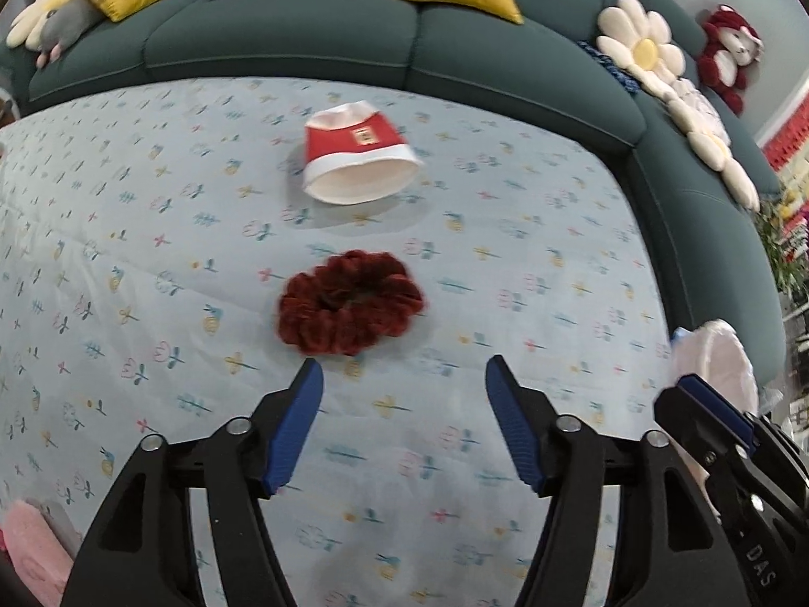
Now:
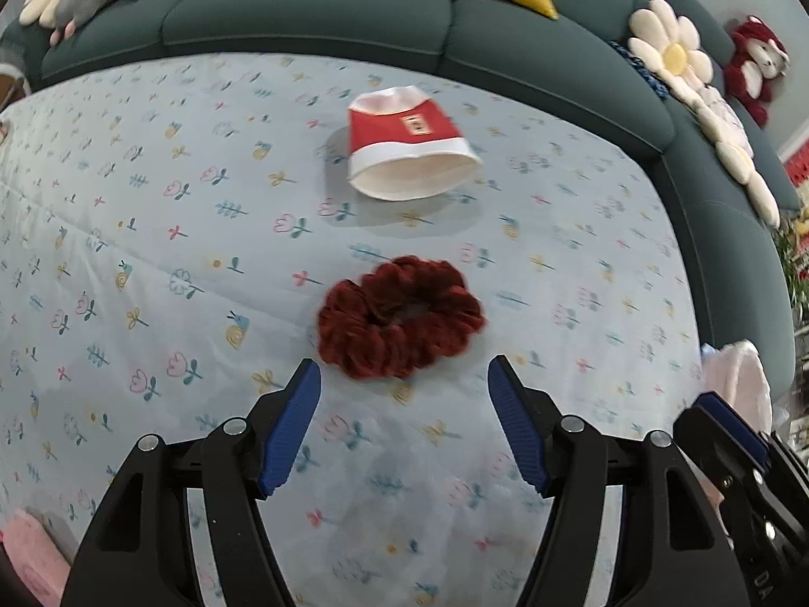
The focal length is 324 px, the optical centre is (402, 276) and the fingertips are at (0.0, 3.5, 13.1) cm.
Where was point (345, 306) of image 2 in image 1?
[299, 294]
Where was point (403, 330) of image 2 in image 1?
[350, 313]
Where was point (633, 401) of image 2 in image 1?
[590, 379]
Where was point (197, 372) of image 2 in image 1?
[179, 358]
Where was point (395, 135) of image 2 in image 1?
[344, 146]
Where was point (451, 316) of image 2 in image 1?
[391, 299]
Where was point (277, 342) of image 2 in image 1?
[245, 329]
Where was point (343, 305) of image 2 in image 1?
[297, 293]
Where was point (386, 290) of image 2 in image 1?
[334, 279]
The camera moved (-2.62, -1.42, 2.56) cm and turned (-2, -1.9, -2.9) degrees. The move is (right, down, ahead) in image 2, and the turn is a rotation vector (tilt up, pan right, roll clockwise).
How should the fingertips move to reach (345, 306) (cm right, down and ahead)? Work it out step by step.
In image 1: (299, 294)
Lens distortion: too large to triangulate
Estimated depth: about 16.0 cm
Right of the camera = (x - centre x) * depth / focal length = (345 - 402) * 16.0 / 324 = -2.8 cm
Down from the camera = (y - centre y) * depth / focal length = (306 - 276) * 16.0 / 324 = 1.5 cm
From the fingertips = (right, down, depth) - fingertips = (-2.8, 1.5, 16.0) - (0.0, 3.5, 13.1) = (-2.8, -2.0, 2.9) cm
Between the fingers? no
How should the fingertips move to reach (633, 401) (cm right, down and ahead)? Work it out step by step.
In image 1: (590, 379)
Lens distortion: too large to triangulate
Estimated depth: about 19.2 cm
Right of the camera: about 18.1 cm
Down from the camera: about 9.7 cm
From the fingertips = (right, down, depth) - fingertips = (18.1, 9.7, 19.2) - (0.0, 3.5, 13.1) = (18.1, 6.2, 6.1) cm
Between the fingers? no
